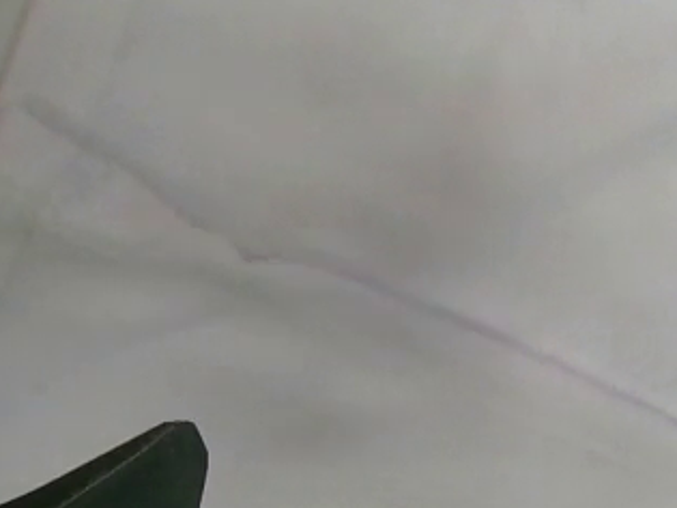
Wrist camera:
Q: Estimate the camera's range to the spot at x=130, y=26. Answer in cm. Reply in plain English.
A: The spot at x=130, y=26 appears at a camera distance of 20.2 cm.
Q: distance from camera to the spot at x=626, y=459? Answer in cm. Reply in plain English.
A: Measured from the camera, the spot at x=626, y=459 is 23.7 cm away.
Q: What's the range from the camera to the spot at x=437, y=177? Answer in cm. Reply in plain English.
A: The range from the camera to the spot at x=437, y=177 is 21.4 cm.
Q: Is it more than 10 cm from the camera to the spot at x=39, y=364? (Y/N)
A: Y
